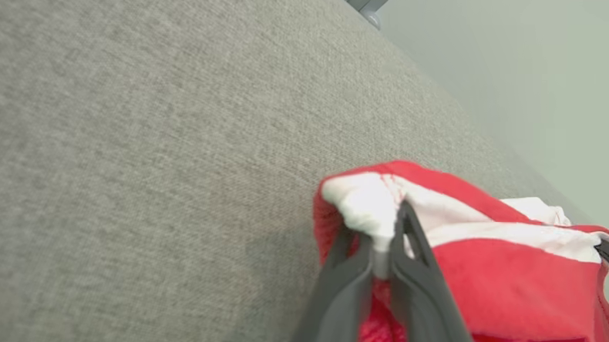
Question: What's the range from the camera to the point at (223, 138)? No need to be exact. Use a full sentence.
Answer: The range from the camera to the point at (223, 138) is 13 cm.

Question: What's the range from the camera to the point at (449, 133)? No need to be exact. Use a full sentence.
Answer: The range from the camera to the point at (449, 133) is 25 cm.

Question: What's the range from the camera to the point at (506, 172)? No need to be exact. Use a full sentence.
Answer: The range from the camera to the point at (506, 172) is 29 cm.

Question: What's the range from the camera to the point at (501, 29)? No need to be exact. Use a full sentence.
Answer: The range from the camera to the point at (501, 29) is 53 cm.

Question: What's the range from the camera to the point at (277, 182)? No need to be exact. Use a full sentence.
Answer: The range from the camera to the point at (277, 182) is 14 cm.

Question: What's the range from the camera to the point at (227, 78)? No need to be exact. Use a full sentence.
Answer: The range from the camera to the point at (227, 78) is 14 cm.

